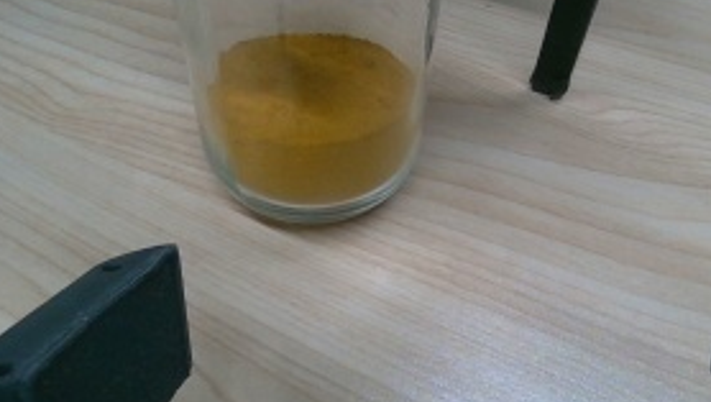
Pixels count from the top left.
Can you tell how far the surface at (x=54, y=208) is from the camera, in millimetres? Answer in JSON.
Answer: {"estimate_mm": 169}
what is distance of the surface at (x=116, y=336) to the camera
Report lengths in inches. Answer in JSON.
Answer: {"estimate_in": 2.8}
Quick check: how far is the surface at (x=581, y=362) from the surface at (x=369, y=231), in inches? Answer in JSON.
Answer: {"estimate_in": 2.8}
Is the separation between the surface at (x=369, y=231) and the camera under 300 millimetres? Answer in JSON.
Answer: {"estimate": true}
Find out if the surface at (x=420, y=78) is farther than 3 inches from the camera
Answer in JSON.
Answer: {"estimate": true}
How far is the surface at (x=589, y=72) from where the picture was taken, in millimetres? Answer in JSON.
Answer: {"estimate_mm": 237}
